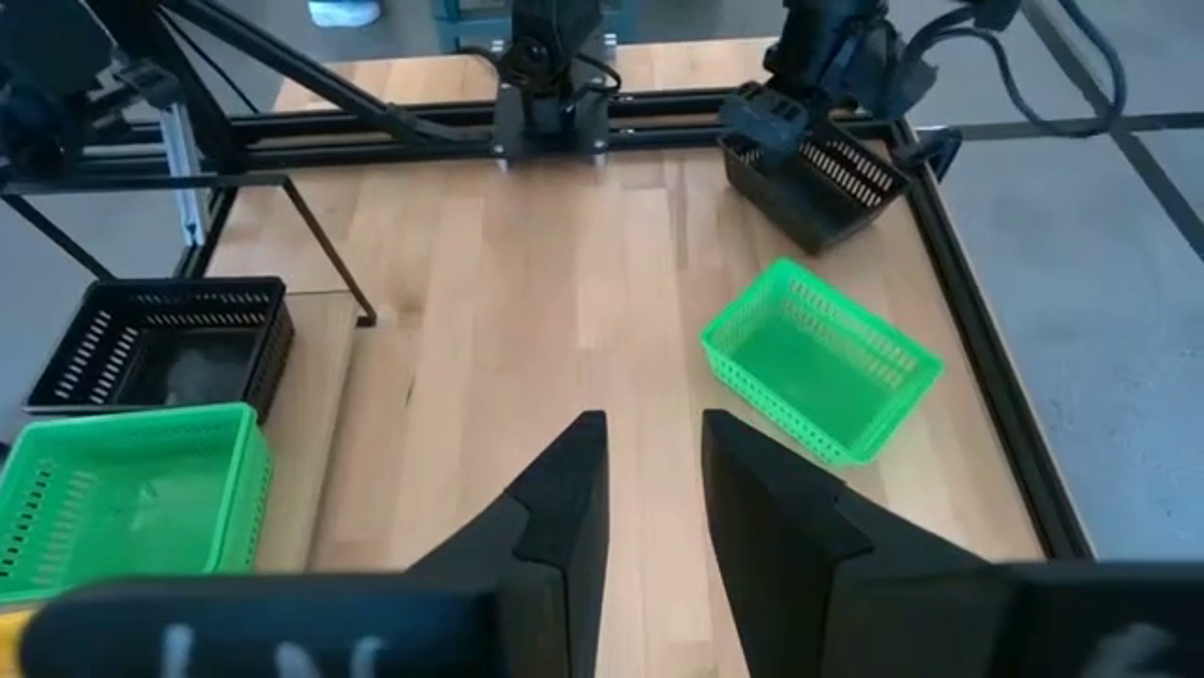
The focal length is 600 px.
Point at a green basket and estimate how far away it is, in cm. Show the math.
Location: (813, 358)
Edge pixels: (770, 419), (857, 306)
Apparent size = √((857 − 770)² + (419 − 306)²) = 143 px
Physical size ≈ 11.6 cm
Distance from the camera = focal length × physical size / apparent size = 600 × 11.6 / 143 = 48.7 cm
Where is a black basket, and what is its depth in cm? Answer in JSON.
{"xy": [174, 341], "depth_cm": 50.3}
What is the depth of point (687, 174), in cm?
63.8
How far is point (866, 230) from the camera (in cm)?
58.5
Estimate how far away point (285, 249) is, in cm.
61.1
